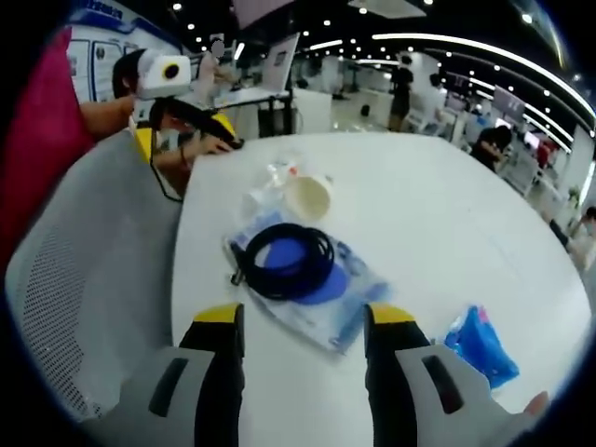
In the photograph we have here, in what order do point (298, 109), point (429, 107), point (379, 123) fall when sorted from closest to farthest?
point (298, 109)
point (429, 107)
point (379, 123)

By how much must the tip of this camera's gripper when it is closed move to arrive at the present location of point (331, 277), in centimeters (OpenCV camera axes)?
(2.1, 0.9, 8.8)

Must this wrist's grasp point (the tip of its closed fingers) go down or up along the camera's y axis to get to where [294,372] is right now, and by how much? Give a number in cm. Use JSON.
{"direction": "down", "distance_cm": 8.8}

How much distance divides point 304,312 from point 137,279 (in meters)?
0.204

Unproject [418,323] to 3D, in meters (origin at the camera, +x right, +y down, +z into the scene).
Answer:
(0.134, 0.119, 0.176)

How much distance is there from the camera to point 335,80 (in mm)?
4126

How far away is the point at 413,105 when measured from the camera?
2281 mm

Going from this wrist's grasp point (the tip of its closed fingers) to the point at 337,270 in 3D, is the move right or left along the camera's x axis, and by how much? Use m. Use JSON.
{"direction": "right", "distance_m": 0.030}

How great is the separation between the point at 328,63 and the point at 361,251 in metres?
5.401

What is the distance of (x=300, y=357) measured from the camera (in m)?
0.157

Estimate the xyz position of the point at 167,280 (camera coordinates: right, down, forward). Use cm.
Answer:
(-18.6, 8.4, 21.8)

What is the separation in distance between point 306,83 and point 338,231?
5.258 meters

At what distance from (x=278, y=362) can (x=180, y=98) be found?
363 mm

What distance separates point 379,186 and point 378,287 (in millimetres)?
253

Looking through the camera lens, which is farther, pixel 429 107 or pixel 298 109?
pixel 429 107

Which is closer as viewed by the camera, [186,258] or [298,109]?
[186,258]

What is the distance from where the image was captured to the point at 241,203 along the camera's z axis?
13.33 inches

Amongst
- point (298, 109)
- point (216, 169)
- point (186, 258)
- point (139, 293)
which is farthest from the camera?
point (298, 109)

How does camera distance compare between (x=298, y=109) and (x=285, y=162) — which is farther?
(x=298, y=109)

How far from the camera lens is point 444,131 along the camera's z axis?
95.84 inches

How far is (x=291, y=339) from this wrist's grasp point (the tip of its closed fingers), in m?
0.081

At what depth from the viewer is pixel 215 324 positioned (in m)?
0.078

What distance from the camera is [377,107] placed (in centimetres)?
381.9

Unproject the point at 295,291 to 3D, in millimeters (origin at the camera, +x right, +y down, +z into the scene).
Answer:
(-7, 75, 197)

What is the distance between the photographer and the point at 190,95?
22.5 centimetres

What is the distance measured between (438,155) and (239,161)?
715mm

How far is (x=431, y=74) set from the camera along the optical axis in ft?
6.648
